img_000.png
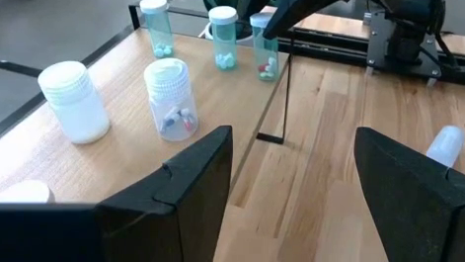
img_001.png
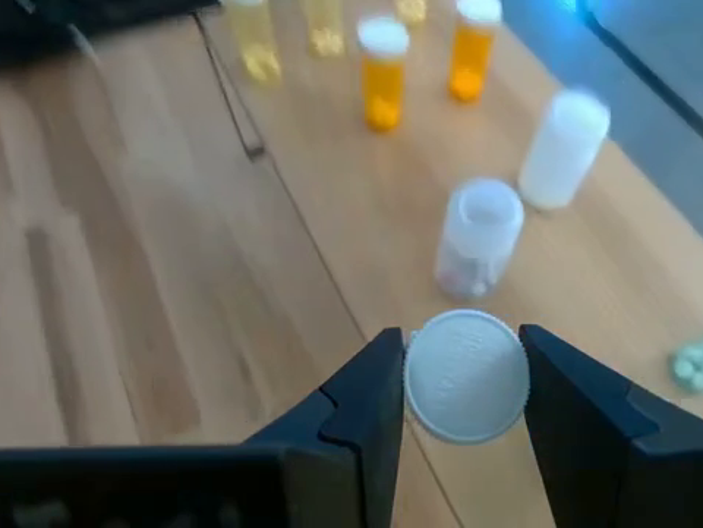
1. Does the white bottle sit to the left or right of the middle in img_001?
Right
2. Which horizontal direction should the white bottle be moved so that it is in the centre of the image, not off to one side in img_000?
Right
